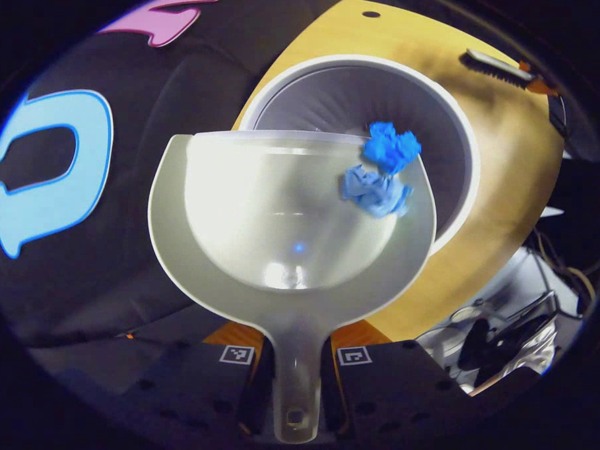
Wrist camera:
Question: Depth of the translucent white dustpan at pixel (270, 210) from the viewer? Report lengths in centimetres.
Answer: 14.3 cm from the camera.

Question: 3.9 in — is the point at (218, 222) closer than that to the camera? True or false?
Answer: false

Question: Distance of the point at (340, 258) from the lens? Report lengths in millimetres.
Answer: Maybe 141 mm.

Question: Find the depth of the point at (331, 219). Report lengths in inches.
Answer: Somewhere near 5.7 in.

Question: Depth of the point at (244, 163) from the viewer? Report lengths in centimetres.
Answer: It's 14.0 cm away.

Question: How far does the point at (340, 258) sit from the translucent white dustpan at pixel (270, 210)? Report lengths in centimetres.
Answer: Estimated: 6.1 cm.

